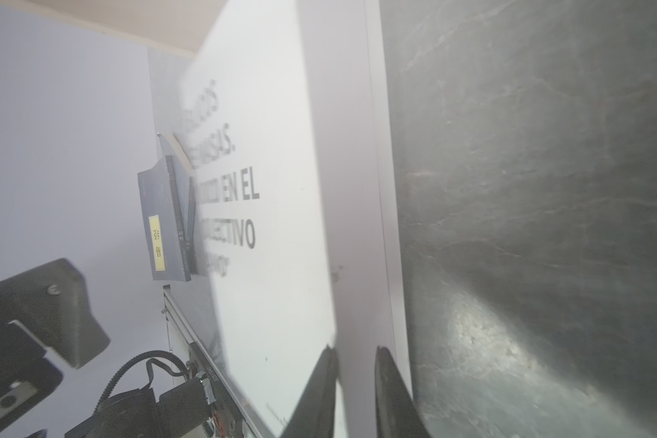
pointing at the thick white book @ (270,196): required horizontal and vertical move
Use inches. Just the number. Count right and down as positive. (-1.4, -1.7)
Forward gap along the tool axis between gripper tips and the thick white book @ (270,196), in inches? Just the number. 1.8
